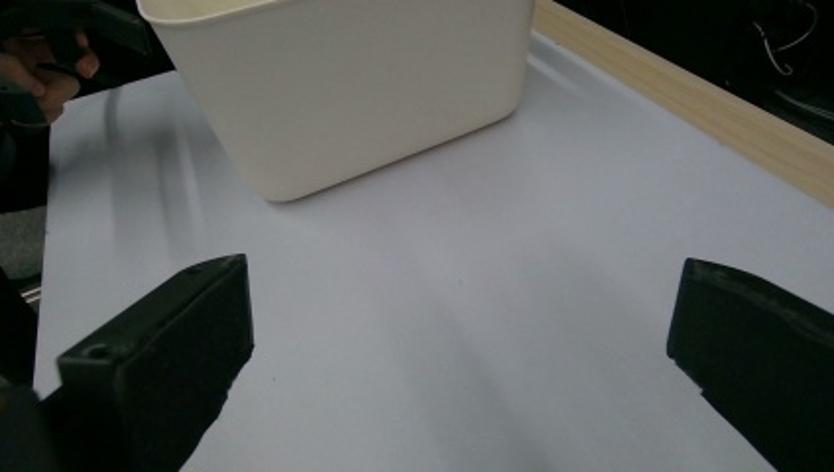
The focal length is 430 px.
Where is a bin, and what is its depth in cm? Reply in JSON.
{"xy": [343, 89], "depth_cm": 27.7}
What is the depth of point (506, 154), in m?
0.349
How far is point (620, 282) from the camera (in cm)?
26.5
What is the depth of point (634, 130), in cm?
35.4
